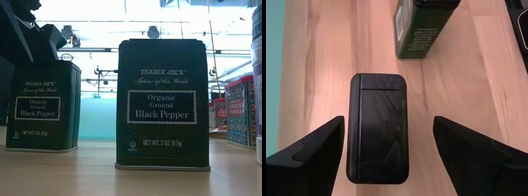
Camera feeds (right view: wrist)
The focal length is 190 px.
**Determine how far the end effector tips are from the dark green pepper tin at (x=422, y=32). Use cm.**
Looks like 8.5 cm.

